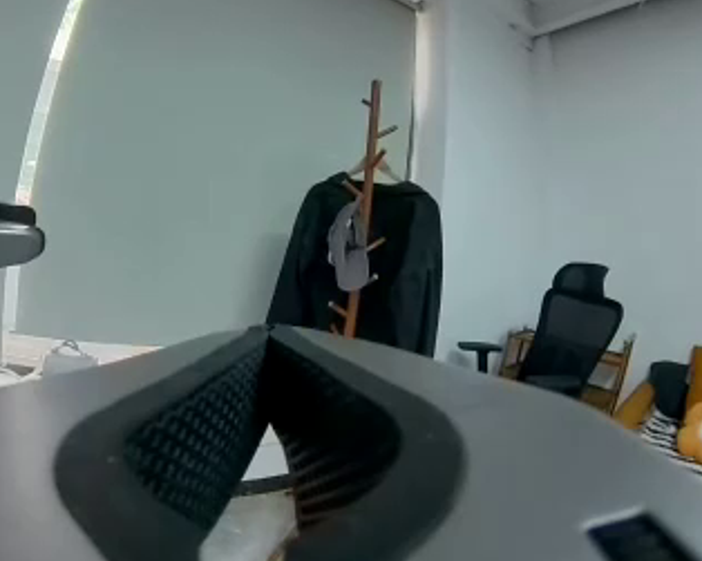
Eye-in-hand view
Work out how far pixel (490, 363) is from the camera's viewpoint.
226.2 centimeters
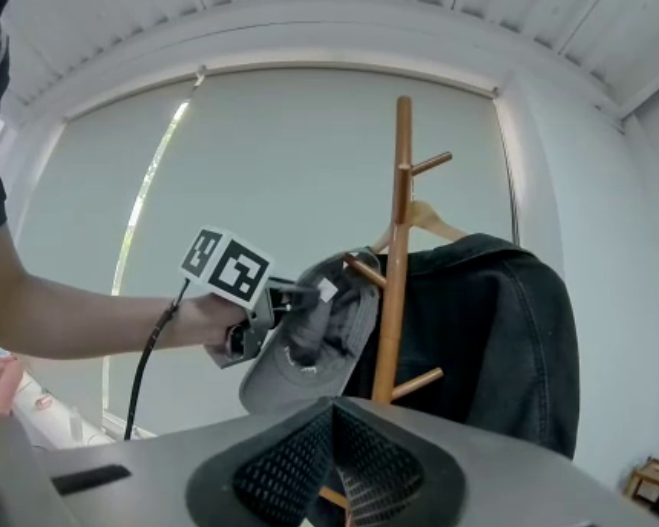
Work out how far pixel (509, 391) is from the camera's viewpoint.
17.8 centimeters
